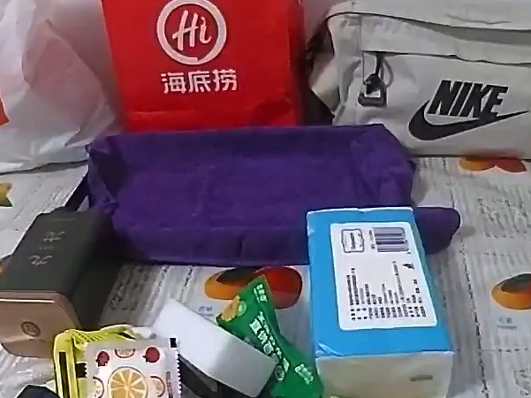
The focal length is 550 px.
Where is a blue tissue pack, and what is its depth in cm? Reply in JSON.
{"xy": [375, 298], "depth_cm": 36.1}
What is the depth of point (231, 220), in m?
0.539
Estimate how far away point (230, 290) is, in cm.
46.1
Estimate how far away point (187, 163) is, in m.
0.637
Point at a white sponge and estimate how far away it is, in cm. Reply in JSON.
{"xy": [213, 346], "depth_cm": 32.9}
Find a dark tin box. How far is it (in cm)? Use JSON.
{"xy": [45, 284], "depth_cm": 38.0}
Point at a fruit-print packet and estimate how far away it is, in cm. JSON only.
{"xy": [129, 386], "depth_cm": 32.5}
